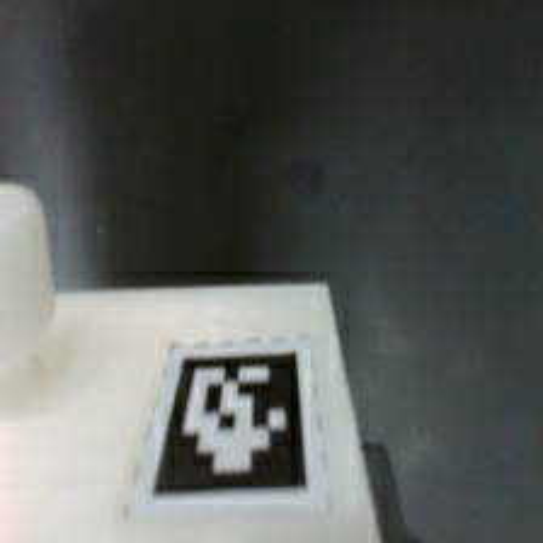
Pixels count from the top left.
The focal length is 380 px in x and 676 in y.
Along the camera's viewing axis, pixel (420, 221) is 136 mm out.
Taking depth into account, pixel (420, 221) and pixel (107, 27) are 111 mm apart.
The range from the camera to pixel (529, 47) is 125 mm.
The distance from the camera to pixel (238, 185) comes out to 133 mm.
